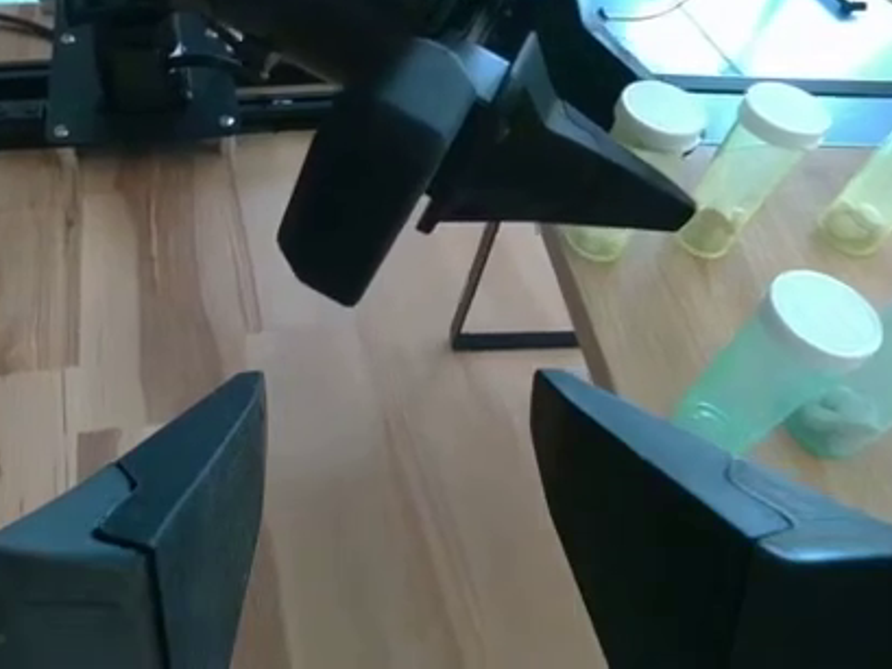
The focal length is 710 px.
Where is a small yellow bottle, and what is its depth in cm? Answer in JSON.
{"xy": [781, 116], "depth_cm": 22.6}
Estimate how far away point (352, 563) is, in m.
0.322
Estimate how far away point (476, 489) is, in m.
0.351
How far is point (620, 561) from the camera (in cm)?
8.0
